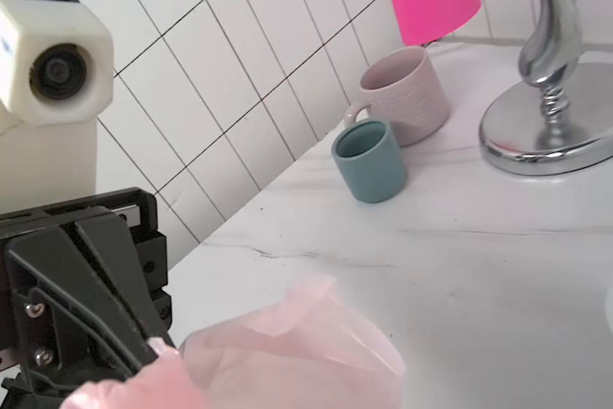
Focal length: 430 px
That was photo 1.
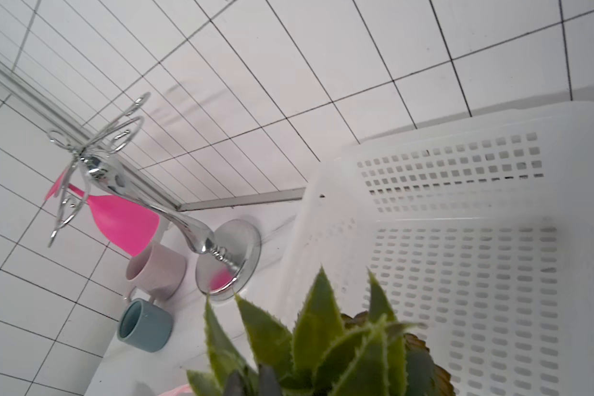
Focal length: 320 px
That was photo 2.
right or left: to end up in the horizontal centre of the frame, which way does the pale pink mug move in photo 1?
left
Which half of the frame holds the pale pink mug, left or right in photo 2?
left
